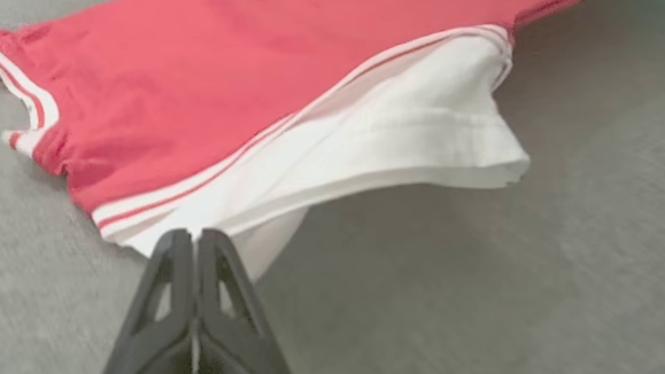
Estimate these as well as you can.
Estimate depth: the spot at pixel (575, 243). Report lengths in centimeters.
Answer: roughly 21.2 cm
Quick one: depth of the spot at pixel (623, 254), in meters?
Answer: roughly 0.212 m
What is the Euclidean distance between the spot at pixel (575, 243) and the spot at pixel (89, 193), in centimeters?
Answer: roughly 17.2 cm
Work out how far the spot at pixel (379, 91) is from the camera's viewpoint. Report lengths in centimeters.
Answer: roughly 18.2 cm
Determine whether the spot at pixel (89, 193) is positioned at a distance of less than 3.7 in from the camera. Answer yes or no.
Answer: no
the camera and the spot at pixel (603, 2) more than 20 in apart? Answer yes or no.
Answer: no
